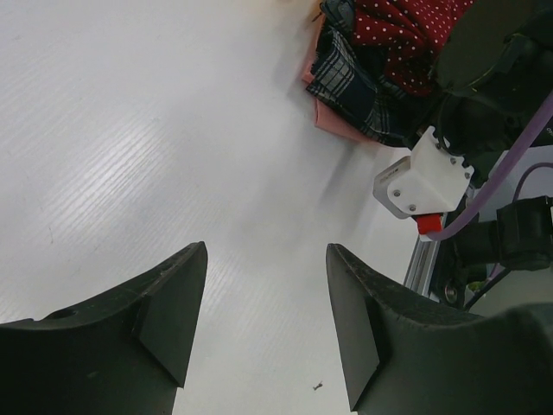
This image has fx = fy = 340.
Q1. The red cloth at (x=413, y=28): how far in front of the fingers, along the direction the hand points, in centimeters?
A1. 28.4 centimeters.

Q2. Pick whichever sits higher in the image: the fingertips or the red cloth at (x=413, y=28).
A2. In the image, the red cloth at (x=413, y=28) appears higher than the fingertips.

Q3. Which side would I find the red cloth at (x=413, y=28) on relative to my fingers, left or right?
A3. The red cloth at (x=413, y=28)? right.

